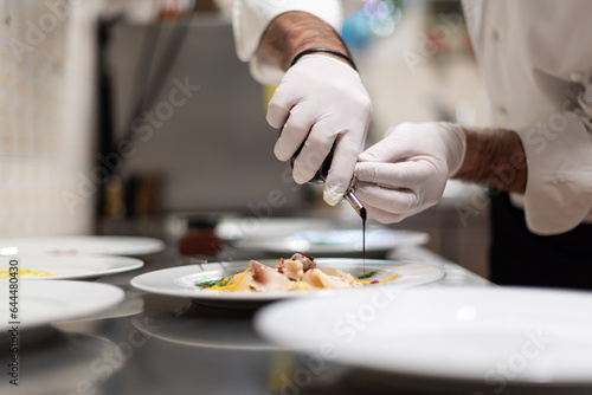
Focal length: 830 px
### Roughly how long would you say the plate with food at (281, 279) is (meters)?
0.264 metres

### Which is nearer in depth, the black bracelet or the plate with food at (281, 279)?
the plate with food

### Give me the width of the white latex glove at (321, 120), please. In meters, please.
0.103 metres

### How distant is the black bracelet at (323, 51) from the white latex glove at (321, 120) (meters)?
0.124 metres

